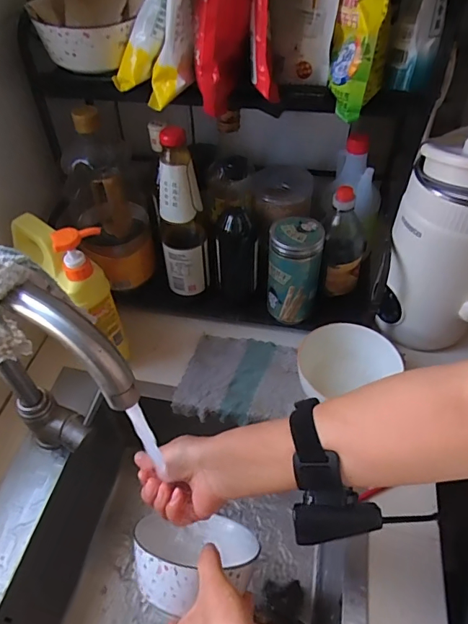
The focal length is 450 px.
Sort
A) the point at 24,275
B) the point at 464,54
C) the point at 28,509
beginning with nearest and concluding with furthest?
the point at 24,275, the point at 28,509, the point at 464,54

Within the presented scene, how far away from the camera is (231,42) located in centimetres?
46.8

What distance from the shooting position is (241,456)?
0.387 m

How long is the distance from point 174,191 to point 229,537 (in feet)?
1.424

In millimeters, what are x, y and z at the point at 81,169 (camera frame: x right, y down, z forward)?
(-198, -185, 572)

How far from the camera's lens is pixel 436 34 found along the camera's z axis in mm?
460

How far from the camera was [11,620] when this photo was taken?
508 mm

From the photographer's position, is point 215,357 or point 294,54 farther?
point 215,357

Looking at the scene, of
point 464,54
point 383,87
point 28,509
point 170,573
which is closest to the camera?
point 170,573

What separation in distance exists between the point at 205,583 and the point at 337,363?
0.351 metres

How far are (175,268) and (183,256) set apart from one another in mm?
30

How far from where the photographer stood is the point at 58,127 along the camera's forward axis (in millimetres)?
623

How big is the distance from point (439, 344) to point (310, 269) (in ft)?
0.767

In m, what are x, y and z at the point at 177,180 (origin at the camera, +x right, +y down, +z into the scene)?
(-0.072, -0.168, 0.567)

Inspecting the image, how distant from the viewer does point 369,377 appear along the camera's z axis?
65.4 cm

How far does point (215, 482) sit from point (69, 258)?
0.301 meters

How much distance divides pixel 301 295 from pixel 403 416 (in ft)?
1.096

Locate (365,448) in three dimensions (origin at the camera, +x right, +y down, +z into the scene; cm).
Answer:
(9.6, 10.0, 33.3)

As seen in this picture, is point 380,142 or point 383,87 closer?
point 383,87

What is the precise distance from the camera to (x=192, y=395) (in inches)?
25.21

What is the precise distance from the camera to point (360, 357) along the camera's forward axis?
0.647 meters

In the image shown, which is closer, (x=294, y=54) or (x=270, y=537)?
(x=294, y=54)

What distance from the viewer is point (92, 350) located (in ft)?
0.934
